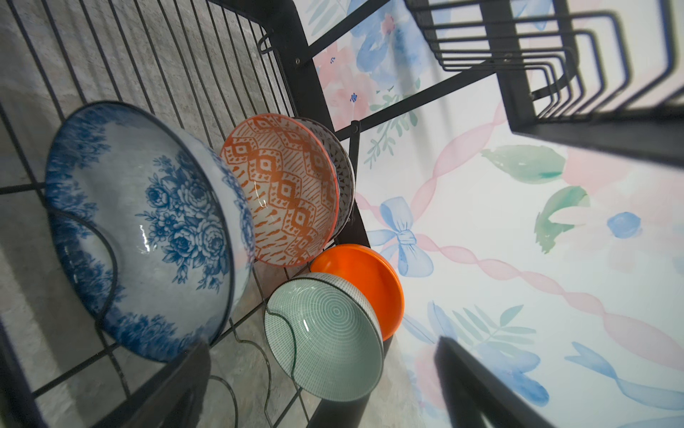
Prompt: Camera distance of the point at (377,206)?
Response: Close to 431 millimeters.

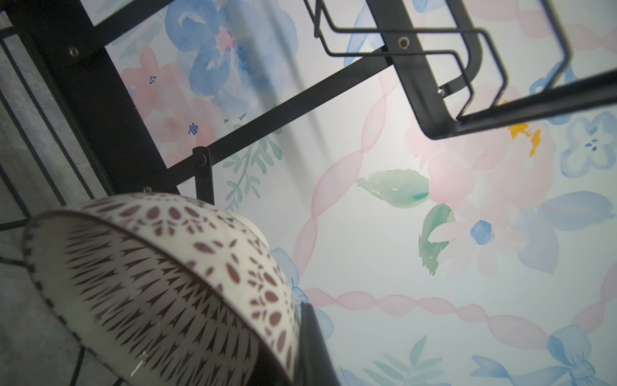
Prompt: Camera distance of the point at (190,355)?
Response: Close to 117 millimeters.

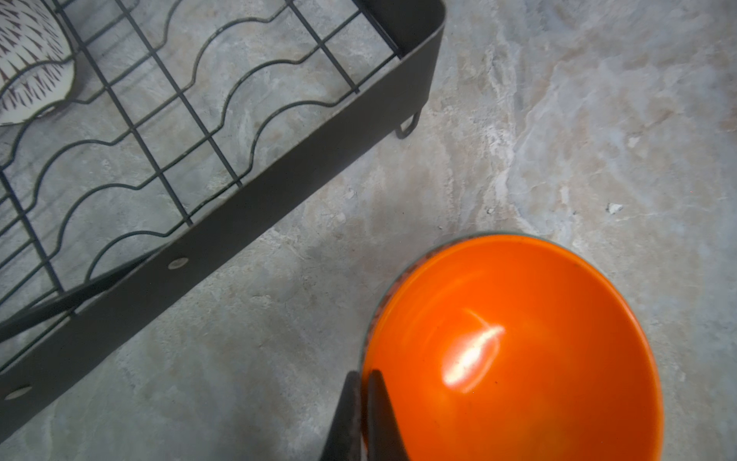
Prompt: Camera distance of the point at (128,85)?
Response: Close to 193 millimeters.

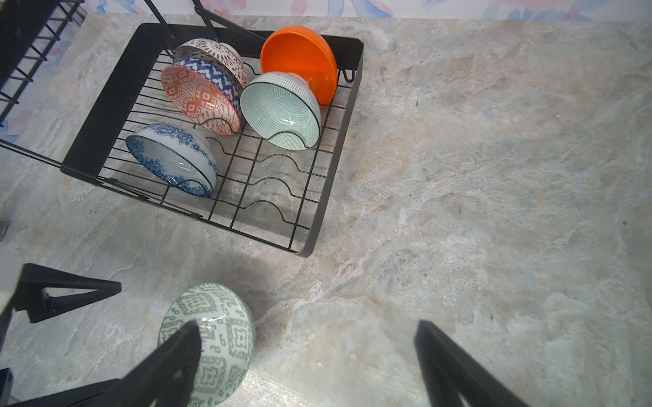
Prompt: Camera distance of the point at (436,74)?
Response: Close to 353 millimeters.

